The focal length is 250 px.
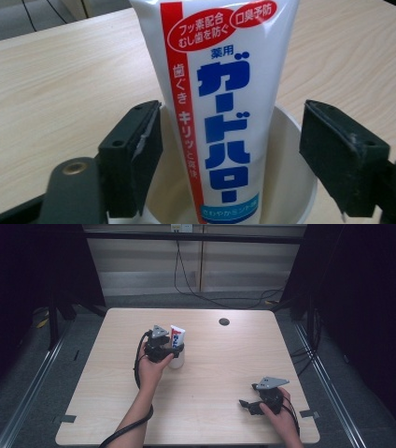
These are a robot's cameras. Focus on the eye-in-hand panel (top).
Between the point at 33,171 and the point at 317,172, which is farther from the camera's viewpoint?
the point at 33,171

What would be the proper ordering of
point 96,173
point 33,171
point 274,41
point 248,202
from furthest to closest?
point 33,171 → point 248,202 → point 274,41 → point 96,173

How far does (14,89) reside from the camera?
252 mm

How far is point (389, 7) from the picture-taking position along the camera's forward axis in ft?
1.284

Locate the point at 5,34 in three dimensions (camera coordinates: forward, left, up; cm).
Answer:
(124.1, 95.4, 38.4)

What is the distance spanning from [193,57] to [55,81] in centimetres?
22.6

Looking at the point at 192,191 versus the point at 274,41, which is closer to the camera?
the point at 274,41

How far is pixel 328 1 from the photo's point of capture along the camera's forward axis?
0.395 m

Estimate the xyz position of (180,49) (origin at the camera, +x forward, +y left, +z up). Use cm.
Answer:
(8.7, 0.6, 2.2)

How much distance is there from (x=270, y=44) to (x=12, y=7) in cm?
148.1

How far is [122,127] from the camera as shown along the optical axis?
0.265 ft

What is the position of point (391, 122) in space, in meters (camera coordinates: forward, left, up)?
(0.238, -0.195, -0.010)

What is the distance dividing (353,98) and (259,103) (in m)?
0.215

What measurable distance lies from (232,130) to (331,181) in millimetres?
40

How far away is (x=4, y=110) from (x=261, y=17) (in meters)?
0.254

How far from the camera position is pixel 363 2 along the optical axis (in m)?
0.398

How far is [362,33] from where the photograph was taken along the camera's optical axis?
0.338 metres

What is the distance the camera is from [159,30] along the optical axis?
0.280 ft

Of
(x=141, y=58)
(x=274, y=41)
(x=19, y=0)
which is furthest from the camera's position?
(x=19, y=0)

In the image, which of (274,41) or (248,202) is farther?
(248,202)

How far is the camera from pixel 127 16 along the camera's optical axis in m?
0.342

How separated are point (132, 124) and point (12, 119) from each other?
208 mm

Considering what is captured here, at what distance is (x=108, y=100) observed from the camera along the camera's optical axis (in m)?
0.246
